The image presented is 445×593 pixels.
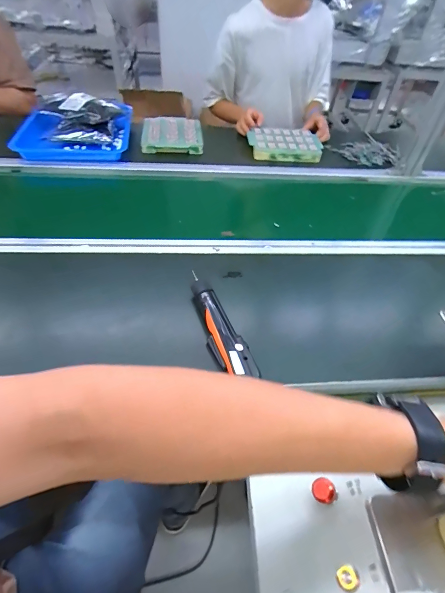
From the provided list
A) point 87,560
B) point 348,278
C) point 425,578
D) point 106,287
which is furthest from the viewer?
point 348,278

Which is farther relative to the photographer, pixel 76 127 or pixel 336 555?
pixel 76 127

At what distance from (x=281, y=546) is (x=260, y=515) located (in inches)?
1.49

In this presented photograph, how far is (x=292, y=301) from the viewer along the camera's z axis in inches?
45.29

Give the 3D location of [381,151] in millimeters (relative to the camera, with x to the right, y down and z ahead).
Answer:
(515, -472, 1043)

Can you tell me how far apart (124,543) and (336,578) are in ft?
1.023

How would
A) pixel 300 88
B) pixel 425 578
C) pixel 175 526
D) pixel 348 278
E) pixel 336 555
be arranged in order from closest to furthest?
1. pixel 425 578
2. pixel 336 555
3. pixel 175 526
4. pixel 348 278
5. pixel 300 88

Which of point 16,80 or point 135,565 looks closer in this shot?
point 135,565

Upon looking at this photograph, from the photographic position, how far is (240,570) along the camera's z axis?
2.898ft

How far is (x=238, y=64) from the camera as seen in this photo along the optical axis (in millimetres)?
1138

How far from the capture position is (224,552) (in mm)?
909

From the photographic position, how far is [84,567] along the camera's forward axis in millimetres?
433

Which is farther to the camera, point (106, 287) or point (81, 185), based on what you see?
point (81, 185)

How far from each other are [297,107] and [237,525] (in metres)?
1.466

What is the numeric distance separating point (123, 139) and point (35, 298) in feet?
1.930

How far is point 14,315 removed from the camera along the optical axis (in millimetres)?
710

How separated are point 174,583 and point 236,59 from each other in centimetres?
165.4

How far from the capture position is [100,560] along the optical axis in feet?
1.453

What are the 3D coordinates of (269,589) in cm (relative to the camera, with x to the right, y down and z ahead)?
(4.8, 30.1, 32.9)

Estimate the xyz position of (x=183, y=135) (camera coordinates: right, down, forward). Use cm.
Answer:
(-12.9, -53.0, 105.5)

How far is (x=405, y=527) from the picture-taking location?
25.4 cm

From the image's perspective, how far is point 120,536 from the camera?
0.469 meters

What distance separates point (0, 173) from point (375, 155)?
110.6 cm
